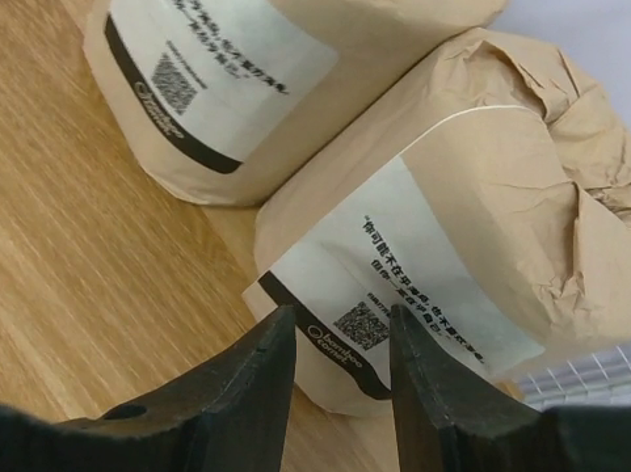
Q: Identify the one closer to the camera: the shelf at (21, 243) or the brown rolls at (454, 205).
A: brown rolls
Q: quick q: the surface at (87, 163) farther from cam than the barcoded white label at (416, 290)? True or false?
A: true
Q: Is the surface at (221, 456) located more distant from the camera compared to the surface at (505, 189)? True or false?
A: false
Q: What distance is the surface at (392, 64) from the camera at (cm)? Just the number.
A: 13.5
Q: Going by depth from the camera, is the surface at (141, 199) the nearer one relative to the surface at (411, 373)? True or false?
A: false
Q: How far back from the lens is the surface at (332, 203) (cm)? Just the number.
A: 13.5
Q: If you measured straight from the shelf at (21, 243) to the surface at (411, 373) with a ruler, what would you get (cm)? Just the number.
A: 13.2
